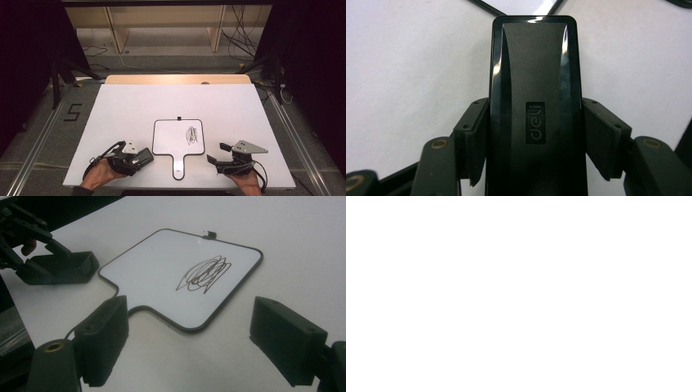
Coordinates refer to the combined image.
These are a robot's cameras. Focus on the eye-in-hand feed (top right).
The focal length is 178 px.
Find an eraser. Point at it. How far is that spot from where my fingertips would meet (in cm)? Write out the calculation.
Where the fingertips would meet: pixel (533, 109), depth: about 11.4 cm
Eraser: pixel (535, 107), depth: about 8.6 cm
Ahead = object depth - fingertip depth = 8.6 - 11.4 = -2.8 cm
Right of the fingertips: about -0.2 cm
Down from the fingertips: about -0.3 cm
Straight-line distance = sqrt(ahead^2 + right^2 + down^2) = sqrt((-2.8)^2 + (-0.2)^2 + (-0.3)^2) = 2.8 cm
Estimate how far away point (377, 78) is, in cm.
12.8
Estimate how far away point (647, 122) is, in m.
0.116
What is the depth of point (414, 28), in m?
0.136
